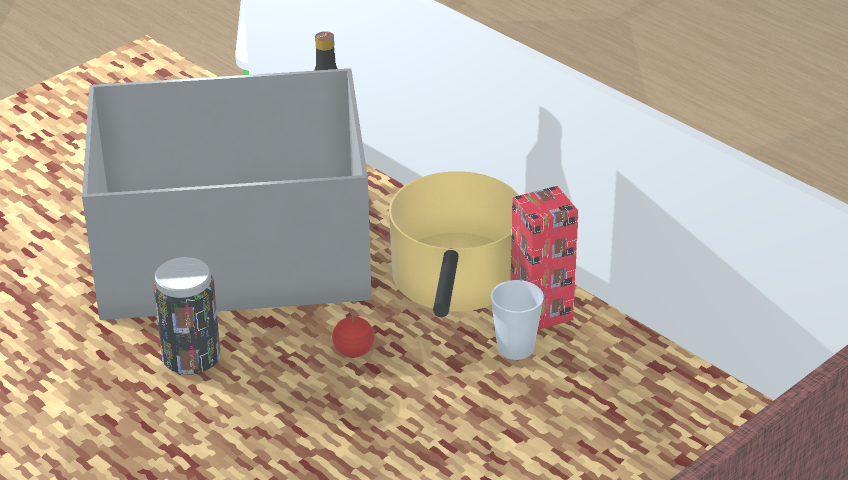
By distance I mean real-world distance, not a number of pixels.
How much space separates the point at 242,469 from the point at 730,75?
107.16 inches

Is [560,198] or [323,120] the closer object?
[560,198]

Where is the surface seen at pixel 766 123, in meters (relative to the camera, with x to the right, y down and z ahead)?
(0.859, -0.292, 4.712)

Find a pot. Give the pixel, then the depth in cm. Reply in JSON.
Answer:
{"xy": [451, 224], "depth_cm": 290.2}

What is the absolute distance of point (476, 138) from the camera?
3226 mm

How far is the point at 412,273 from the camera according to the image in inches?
108.21

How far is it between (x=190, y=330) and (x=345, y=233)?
0.272 m

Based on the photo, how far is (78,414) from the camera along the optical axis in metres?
2.584

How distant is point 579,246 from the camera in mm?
3146

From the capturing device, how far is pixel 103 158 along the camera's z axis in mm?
2934

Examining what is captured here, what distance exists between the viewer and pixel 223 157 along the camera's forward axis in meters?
2.957

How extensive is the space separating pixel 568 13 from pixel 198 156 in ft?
7.853

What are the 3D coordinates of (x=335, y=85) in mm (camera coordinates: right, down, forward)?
(-137, -239, 2901)

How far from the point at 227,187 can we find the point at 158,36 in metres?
2.535

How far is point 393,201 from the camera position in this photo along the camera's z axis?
9.159ft

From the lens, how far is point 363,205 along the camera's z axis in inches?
105.55

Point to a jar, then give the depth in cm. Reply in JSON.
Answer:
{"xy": [187, 315], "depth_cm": 258.0}

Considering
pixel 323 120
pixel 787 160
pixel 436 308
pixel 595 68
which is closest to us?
pixel 436 308

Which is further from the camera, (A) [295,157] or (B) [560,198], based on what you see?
(A) [295,157]
